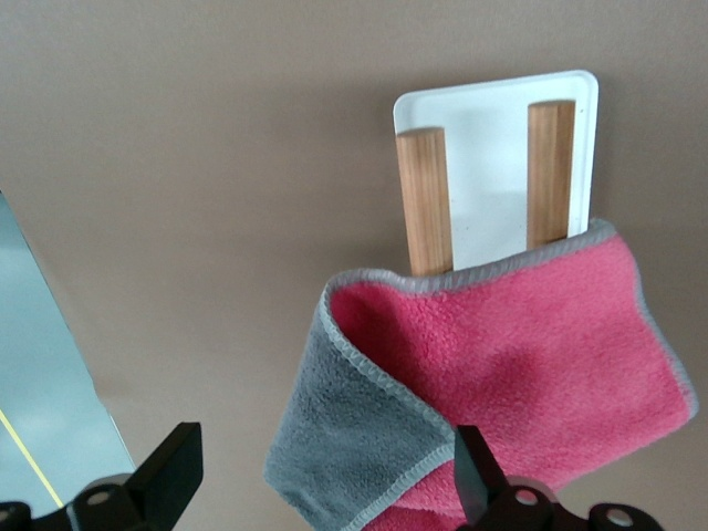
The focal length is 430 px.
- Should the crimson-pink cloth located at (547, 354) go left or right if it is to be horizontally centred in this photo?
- left
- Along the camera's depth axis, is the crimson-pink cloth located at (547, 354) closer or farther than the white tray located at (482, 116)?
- closer
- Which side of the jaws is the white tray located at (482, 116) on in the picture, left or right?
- right
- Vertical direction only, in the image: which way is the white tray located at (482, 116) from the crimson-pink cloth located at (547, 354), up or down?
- up
